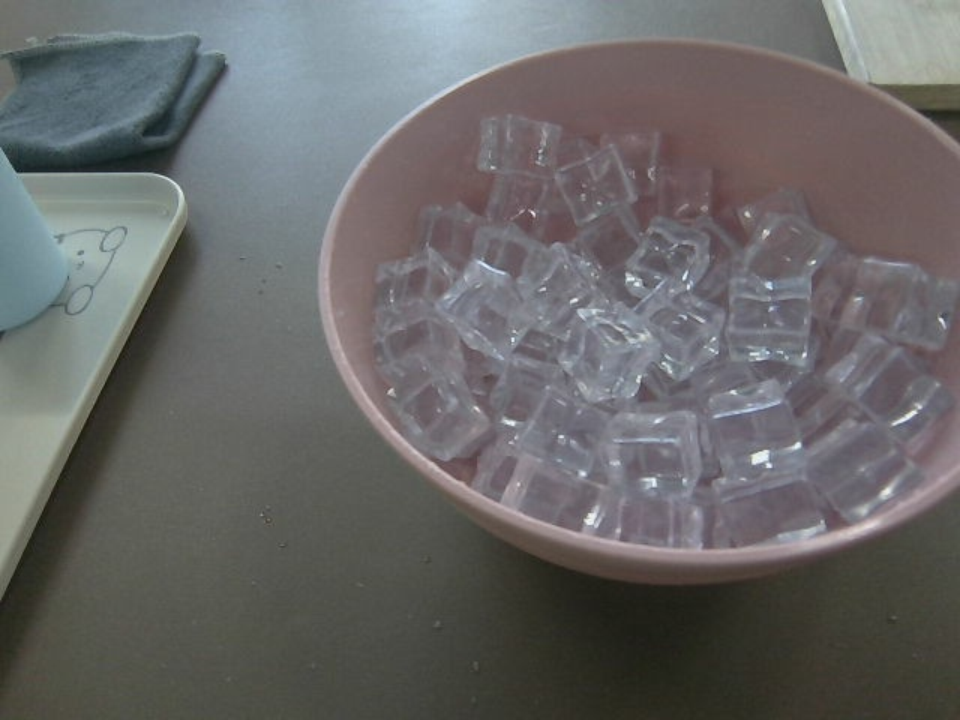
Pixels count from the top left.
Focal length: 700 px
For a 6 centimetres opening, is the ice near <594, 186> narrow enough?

Yes

